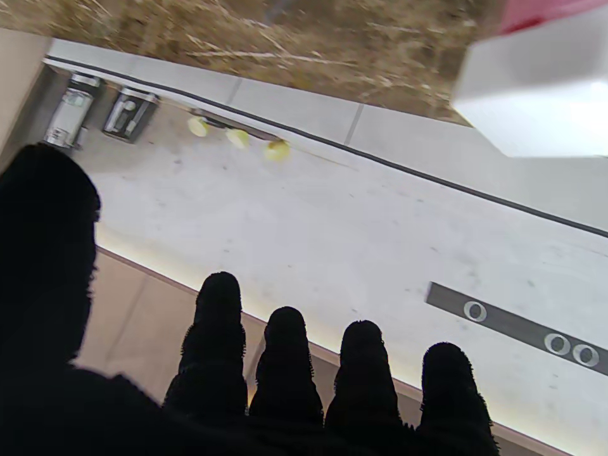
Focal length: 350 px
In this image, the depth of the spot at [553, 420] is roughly 50 cm.
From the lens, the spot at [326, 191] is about 61 cm away.
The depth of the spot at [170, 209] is 62 cm.
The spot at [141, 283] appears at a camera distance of 59 cm.
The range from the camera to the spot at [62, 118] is 70 cm.
